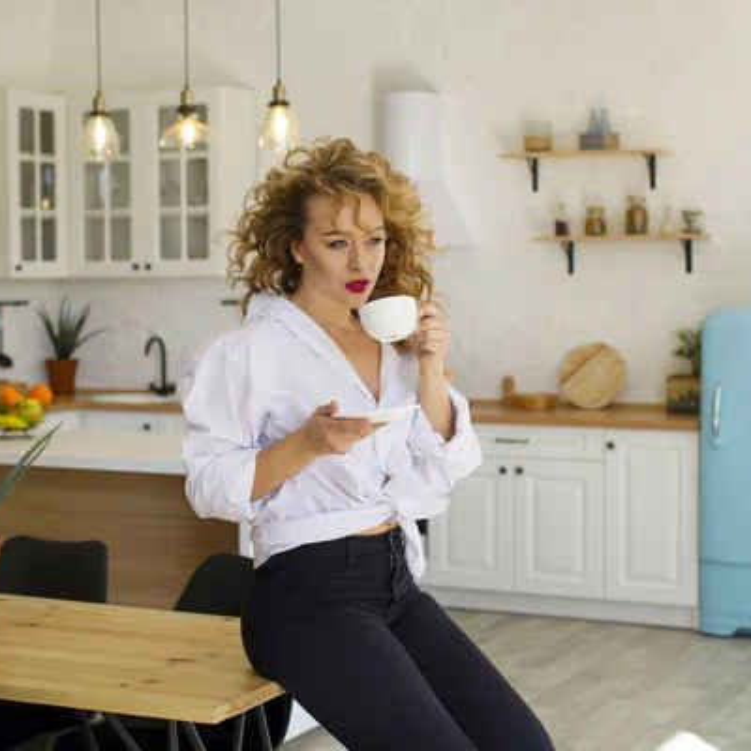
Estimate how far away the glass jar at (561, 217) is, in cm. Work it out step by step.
Edges: (561, 202), (561, 237)
True span ≈ 14.8 cm
Apparent span = 237 - 202 = 35 px
Focal length ≈ 1600 px
Depth = focal length * true span / apparent span = 1600 * 14.8 / 35 = 676.6 cm
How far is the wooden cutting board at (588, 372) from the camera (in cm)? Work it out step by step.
Edges: (592, 342), (592, 410)
True span ≈ 28.8 cm
Apparent span = 410 - 342 = 68 px
Depth = focal length * true span / apparent span = 1600 * 28.8 / 68 = 677.6 cm
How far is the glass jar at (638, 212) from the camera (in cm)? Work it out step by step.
Edges: (637, 195), (637, 235)
True span ≈ 16.8 cm
Apparent span = 235 - 195 = 40 px
Depth = focal length * true span / apparent span = 1600 * 16.8 / 40 = 672.0 cm
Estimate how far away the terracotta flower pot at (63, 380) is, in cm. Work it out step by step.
Edges: (61, 358), (61, 397)
True span ≈ 19.0 cm
Apparent span = 397 - 358 = 39 px
Depth = focal length * true span / apparent span = 1600 * 19.0 / 39 = 779.5 cm
